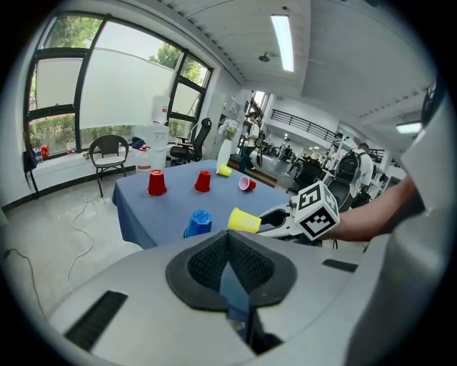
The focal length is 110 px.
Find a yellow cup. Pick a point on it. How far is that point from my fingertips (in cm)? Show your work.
Where the fingertips would meet: at (233, 228), depth ≈ 11.0 cm
Yellow cup: at (244, 221), depth ≈ 26.7 cm
Ahead = object depth - fingertip depth = 26.7 - 11.0 = 15.7 cm
Right of the fingertips ≈ 3.9 cm
Down from the fingertips ≈ 5.7 cm
Total distance = √(ahead² + right² + down²) = √(15.7² + 3.9² + 5.7²) = 17.2 cm
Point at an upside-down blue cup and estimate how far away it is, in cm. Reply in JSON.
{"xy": [198, 224], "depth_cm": 21.7}
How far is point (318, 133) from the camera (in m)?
4.82
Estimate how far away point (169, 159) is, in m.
2.02
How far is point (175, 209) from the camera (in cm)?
32.5
